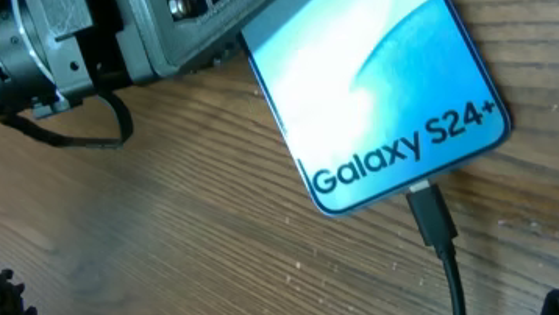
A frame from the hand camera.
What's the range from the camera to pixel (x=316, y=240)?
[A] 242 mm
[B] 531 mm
A
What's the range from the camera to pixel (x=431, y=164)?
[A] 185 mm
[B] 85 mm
A
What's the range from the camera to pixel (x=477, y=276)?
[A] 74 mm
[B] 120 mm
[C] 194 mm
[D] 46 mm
C
